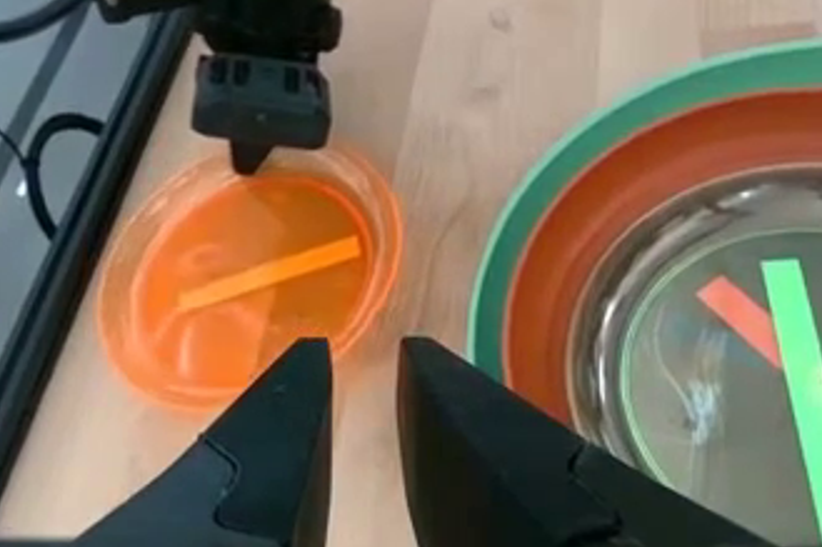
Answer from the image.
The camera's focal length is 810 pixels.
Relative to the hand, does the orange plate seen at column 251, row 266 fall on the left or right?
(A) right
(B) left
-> B
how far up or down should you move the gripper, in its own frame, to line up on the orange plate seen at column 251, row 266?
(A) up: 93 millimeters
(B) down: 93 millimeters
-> B
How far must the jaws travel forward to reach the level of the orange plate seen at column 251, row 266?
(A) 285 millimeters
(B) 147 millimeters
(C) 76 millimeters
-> A
